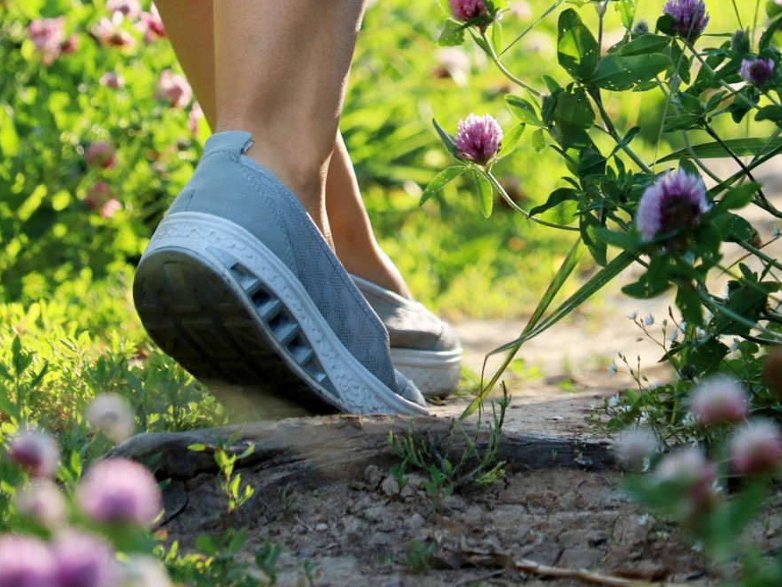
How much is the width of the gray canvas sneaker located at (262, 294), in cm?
around 9.7 cm
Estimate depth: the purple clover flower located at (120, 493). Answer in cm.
around 67.1 cm
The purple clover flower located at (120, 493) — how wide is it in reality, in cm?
around 2.9 cm
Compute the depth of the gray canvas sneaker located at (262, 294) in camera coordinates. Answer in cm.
around 98.0 cm
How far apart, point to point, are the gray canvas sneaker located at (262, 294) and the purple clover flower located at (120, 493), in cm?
around 31.4 cm
